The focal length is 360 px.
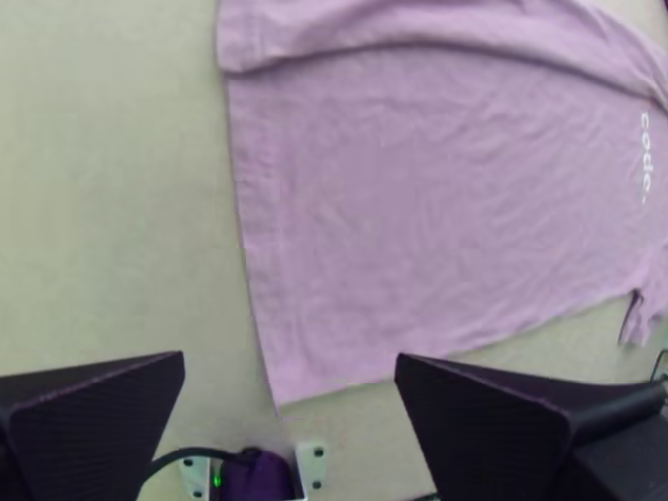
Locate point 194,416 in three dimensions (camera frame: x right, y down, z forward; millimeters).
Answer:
(-94, 114, 217)

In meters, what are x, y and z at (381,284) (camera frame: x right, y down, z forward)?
(0.030, 0.022, 0.231)

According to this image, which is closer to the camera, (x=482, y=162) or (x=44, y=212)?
(x=44, y=212)

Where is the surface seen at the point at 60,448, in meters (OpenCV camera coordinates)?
(-0.046, 0.034, 0.042)

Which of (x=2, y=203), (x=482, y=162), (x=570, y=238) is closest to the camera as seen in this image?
(x=2, y=203)

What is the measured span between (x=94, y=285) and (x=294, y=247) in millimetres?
126

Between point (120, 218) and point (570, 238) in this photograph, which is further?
point (570, 238)

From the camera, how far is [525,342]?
280 millimetres

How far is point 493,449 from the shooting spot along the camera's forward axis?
0.202ft

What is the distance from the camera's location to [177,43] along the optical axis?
0.552ft

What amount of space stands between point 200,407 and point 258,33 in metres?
0.239

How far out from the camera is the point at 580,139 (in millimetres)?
254

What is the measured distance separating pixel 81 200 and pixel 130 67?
0.083m

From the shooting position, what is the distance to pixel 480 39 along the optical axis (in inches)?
8.24

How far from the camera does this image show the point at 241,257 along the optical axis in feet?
0.671

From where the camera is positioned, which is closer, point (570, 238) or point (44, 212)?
point (44, 212)

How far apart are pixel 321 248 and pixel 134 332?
12.8 cm

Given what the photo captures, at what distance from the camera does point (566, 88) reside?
0.789ft

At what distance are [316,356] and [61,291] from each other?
172 millimetres

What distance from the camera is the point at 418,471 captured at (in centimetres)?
28.4

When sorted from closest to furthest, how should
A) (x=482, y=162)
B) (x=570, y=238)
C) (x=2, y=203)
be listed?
(x=2, y=203) < (x=482, y=162) < (x=570, y=238)

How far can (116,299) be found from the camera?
18.9cm

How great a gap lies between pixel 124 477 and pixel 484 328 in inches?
10.25
